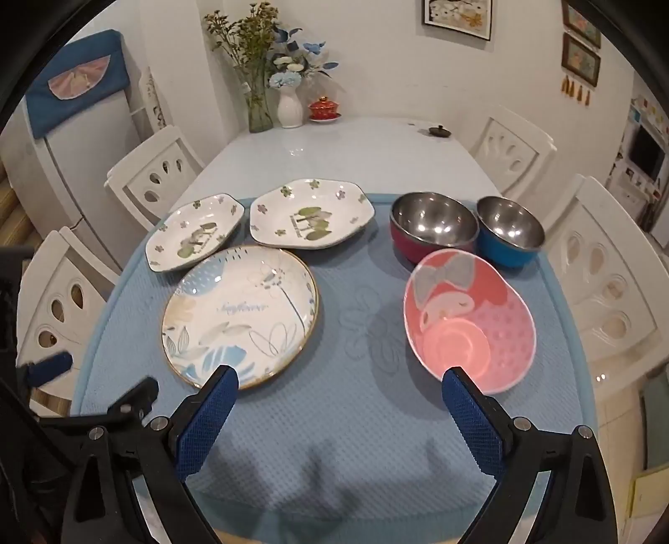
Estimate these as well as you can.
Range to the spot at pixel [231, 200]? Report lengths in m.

About 0.388 metres.

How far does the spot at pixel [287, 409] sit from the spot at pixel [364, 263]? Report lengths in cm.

Somewhere around 20.6 centimetres.

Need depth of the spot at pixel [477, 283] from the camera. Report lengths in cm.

25.0 centimetres, roughly.

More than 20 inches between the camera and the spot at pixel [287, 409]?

No.

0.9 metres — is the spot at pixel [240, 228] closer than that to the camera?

Yes.

